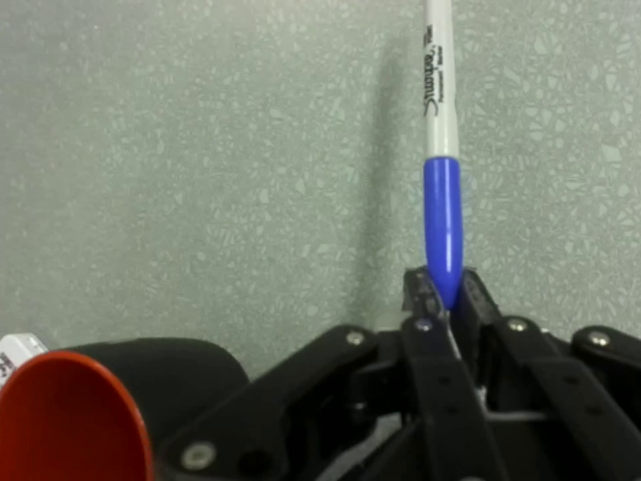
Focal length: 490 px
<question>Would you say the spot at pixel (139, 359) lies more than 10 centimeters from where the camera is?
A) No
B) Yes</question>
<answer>B) Yes</answer>
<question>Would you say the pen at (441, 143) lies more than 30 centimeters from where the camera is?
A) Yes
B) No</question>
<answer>B) No</answer>
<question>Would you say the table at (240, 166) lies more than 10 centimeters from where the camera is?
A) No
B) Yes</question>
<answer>B) Yes</answer>
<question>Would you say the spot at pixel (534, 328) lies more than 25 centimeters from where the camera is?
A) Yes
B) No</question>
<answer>B) No</answer>
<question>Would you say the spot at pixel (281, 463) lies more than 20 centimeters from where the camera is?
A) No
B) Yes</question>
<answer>A) No</answer>
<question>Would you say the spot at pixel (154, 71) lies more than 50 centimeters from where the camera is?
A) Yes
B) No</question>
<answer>B) No</answer>
